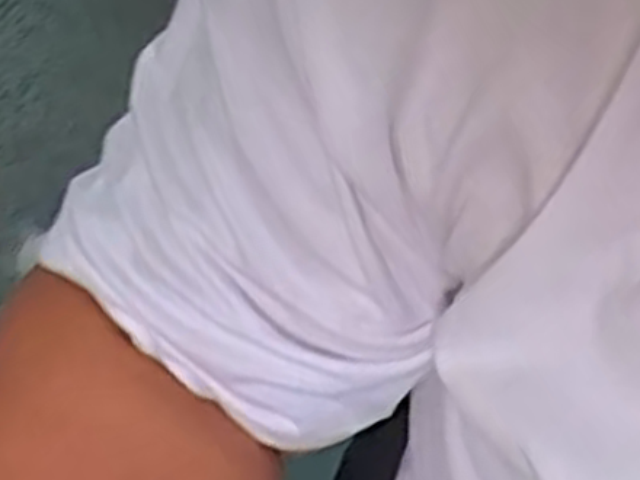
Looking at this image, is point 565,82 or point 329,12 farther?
point 329,12

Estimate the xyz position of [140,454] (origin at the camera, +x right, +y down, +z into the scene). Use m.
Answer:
(-0.047, 0.056, 0.269)

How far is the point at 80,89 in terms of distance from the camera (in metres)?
1.412

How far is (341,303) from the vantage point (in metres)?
0.232

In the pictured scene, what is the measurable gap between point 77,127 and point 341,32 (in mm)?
1263

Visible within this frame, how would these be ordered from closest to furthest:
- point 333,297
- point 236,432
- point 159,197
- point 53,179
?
1. point 333,297
2. point 159,197
3. point 236,432
4. point 53,179

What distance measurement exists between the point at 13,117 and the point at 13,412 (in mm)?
1079

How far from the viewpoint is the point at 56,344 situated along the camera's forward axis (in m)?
0.283

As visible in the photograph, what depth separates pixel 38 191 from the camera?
1.344 m

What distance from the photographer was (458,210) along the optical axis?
0.201 m

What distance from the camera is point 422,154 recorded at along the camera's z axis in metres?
0.197

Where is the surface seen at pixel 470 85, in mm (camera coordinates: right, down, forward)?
(27, -28, 187)

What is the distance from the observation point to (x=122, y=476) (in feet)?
0.864

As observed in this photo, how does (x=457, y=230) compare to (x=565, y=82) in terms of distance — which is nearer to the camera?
(x=565, y=82)

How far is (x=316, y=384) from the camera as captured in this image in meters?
0.254

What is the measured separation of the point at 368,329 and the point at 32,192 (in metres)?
1.165

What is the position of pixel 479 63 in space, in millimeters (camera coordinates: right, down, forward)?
(29, -32, 185)

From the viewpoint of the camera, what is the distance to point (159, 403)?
0.918 ft

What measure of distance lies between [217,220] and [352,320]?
1.64 inches

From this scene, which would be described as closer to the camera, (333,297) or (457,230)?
(457,230)

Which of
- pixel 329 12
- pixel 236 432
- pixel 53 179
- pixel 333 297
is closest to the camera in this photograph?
pixel 329 12
